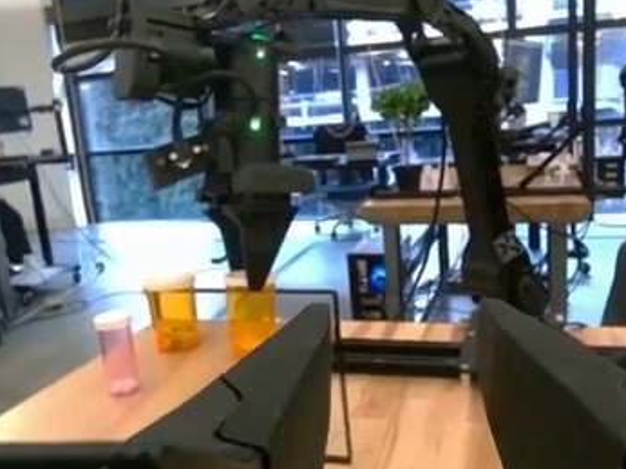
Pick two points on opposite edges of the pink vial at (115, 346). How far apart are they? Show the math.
True span ~ 6.6 cm
Endpoints: (111, 312), (122, 395)
Apparent span = sqrt((122 - 111)**2 + (395 - 312)**2) = 84 px
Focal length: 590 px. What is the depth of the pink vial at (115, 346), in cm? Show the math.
Distance from the camera = focal length * true span / apparent span = 590 * 6.6 / 84 = 46.4 cm
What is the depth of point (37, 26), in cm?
472.3
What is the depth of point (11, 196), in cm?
406.7
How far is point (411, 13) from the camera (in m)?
0.576
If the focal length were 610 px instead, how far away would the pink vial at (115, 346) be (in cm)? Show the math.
Distance from the camera = focal length * true span / apparent span = 610 * 6.6 / 84 = 47.9 cm
